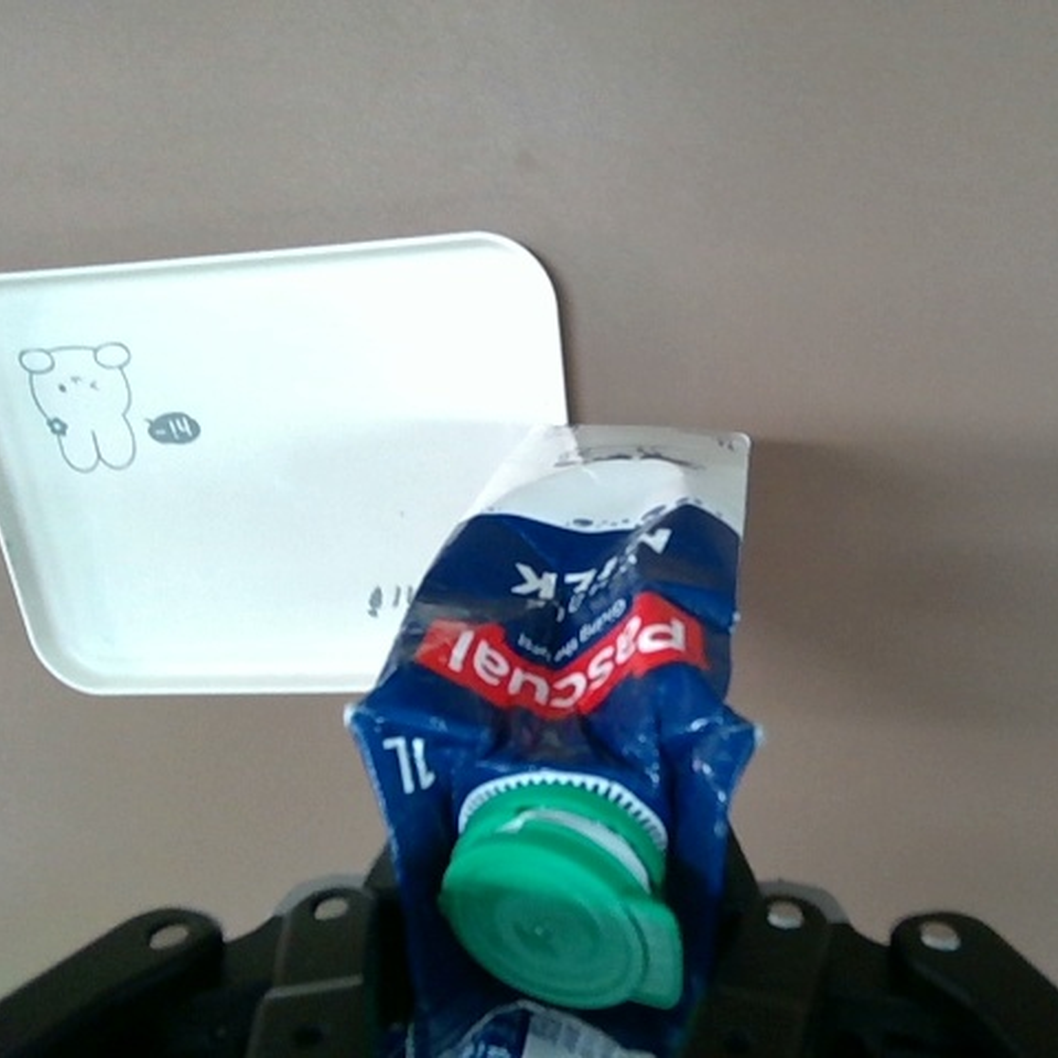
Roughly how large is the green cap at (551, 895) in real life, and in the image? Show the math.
Real span ~ 2.8 cm
Endpoints: (441, 895), (657, 895)
Apparent span = 657 - 441 = 216 px
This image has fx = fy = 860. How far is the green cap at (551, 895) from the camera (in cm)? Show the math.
Depth = focal length * real span / apparent span = 860 * 2.8 / 216 = 11.1 cm
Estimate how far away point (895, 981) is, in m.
0.103
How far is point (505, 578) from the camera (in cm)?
13.8
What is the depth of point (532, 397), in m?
0.402
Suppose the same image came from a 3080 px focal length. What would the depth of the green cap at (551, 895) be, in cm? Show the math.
Depth = focal length * real span / apparent span = 3080 * 2.8 / 216 = 39.9 cm
